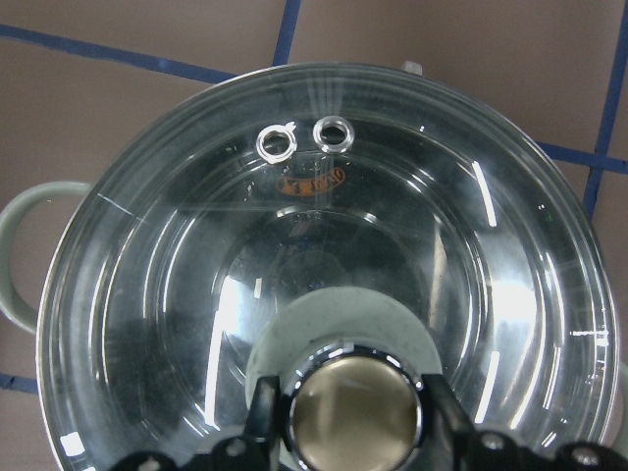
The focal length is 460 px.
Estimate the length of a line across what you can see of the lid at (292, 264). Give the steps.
Physical size ~ 22.1 cm
Opposite edges: (50, 272), (599, 254)
Apparent size = sqrt((599 - 50)**2 + (272 - 254)**2) = 549 px
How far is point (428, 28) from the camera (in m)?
0.323
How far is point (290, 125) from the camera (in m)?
0.193
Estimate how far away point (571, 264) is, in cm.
19.2
